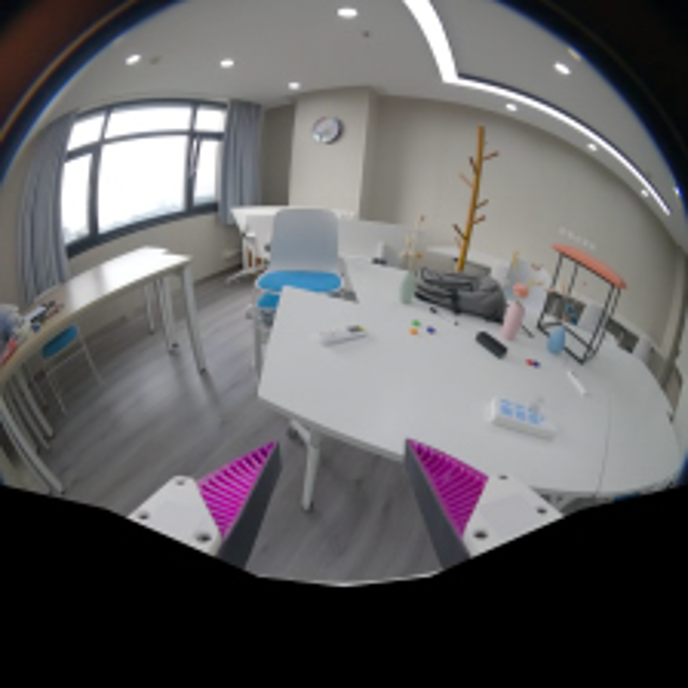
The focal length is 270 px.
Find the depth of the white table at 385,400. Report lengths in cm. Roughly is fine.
64cm or so.

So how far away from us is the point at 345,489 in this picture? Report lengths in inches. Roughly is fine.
The camera is 48in from the point at 345,489.

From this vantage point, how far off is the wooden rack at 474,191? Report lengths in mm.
About 1341mm.

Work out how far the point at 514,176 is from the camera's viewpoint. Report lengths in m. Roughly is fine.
About 2.12m.

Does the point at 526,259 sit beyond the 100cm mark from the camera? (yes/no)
Yes.

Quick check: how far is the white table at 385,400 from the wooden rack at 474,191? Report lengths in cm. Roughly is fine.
I get 148cm.

